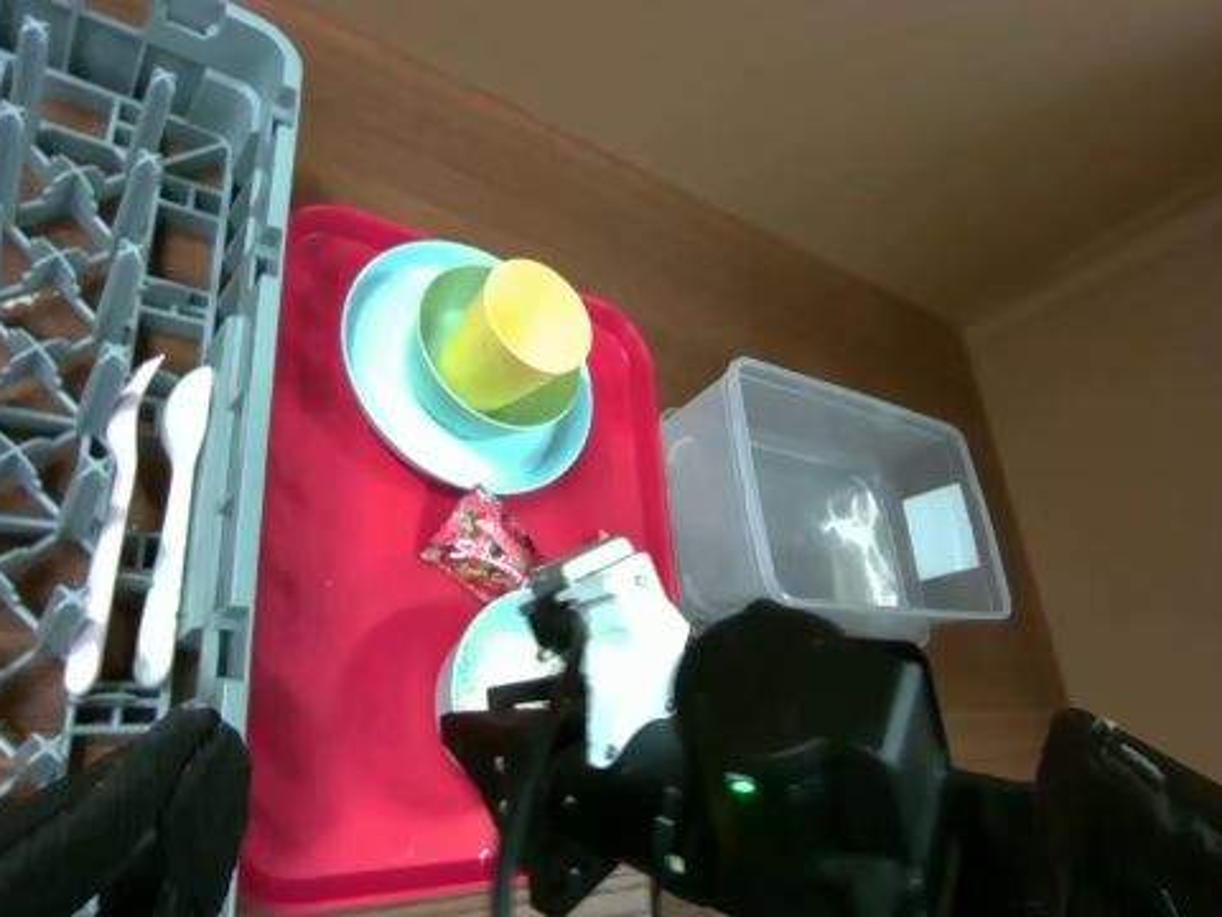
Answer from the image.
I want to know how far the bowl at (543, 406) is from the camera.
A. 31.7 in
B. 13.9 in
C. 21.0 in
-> C. 21.0 in
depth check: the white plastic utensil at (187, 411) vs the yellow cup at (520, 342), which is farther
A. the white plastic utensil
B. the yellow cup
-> B. the yellow cup
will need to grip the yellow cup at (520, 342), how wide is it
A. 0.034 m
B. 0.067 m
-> B. 0.067 m
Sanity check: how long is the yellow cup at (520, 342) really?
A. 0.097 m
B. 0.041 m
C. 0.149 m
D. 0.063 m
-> A. 0.097 m
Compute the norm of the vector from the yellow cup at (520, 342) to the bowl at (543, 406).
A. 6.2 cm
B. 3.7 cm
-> A. 6.2 cm
